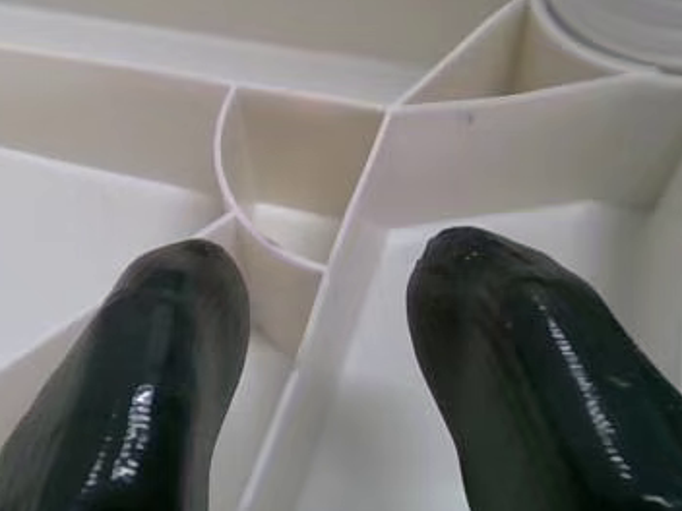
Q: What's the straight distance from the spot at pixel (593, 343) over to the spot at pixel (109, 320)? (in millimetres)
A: roughly 43 mm
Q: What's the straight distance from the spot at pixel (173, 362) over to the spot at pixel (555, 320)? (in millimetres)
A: roughly 33 mm
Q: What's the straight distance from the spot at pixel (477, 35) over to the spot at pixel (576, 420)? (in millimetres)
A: roughly 152 mm
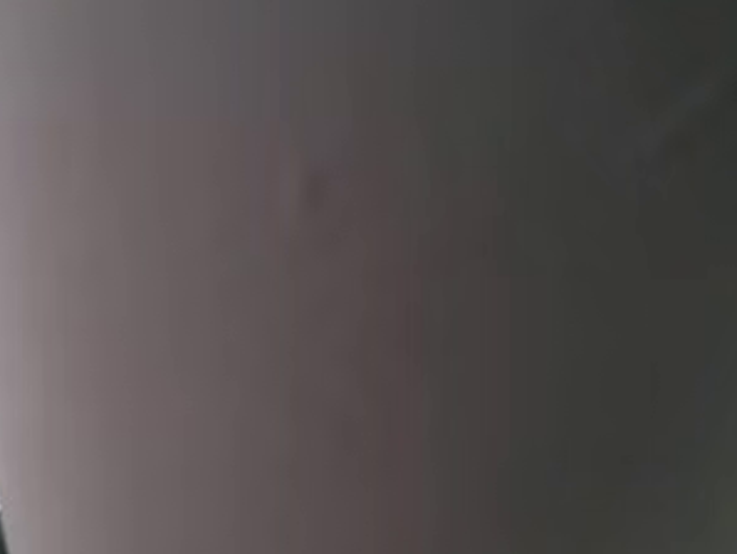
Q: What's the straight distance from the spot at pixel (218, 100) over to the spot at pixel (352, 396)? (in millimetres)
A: roughly 16 mm
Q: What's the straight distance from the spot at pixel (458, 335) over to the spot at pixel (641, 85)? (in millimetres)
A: roughly 13 mm
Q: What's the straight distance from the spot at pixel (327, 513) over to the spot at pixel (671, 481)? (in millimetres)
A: roughly 18 mm
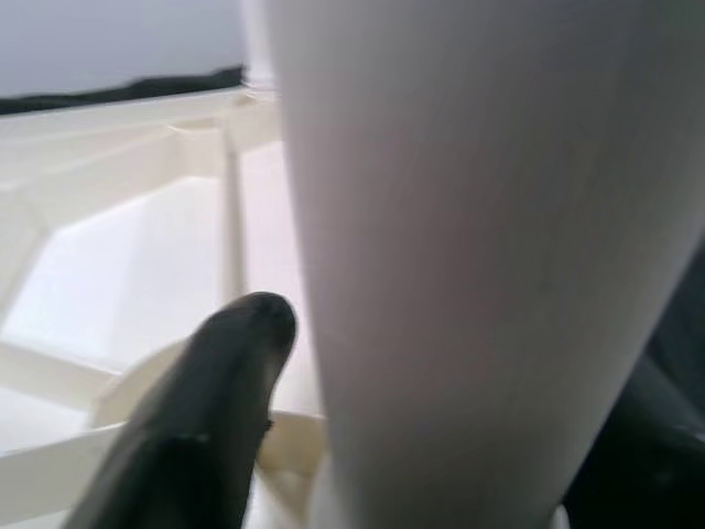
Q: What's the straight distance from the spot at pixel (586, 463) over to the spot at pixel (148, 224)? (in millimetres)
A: roughly 248 mm
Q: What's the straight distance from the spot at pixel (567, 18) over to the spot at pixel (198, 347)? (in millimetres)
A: roughly 64 mm
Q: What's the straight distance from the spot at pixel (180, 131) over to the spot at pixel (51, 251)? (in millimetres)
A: roughly 107 mm
